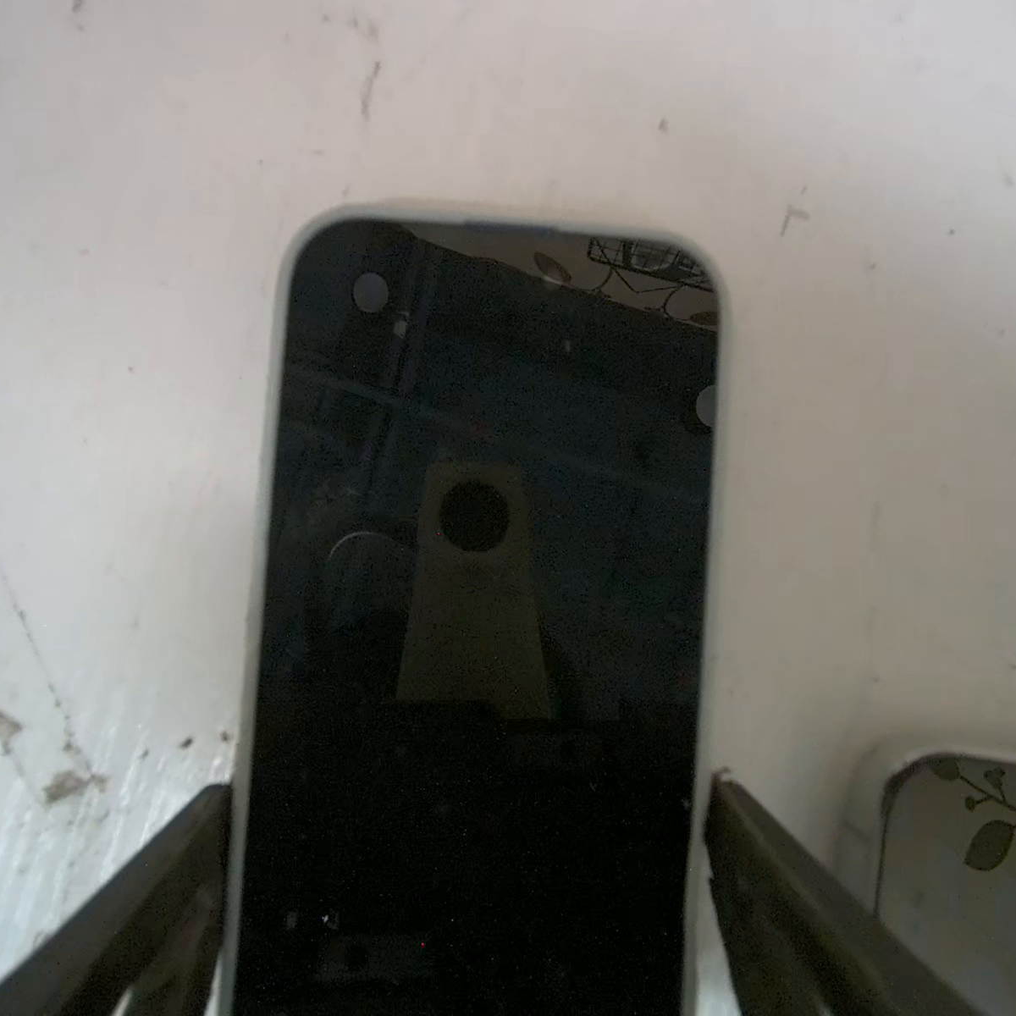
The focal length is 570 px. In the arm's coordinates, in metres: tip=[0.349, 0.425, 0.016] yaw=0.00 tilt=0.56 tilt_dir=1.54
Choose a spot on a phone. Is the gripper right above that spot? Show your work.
Phone: at (466, 813)
Spot straight below the gripper: (467, 820)
Error right in the image ≈ 0.000 m
Error up in the image ≈ 0.004 m
Image right, in the arm's axes = (cos(yaw), sin(yaw)) = (cos(0.00), sin(0.00)) = (1.000, 0.000)
Image up, in the arm's axes = (-sin(yaw), cos(yaw)) = (0.000, 1.000)
Move = error right · image right + error up · image up = 0.000 · (1.000, 0.000) + 0.004 · (0.000, 1.000) = (0.000, 0.004) m
Target = tip + move = (0.349, 0.425) + (0.000, 0.004) = (0.349, 0.429) m
Length of the move = √(0.000² + 0.004²) = 0.004 m
Lined up (within 0.02 m)? 0.004 < 0.02, so yes
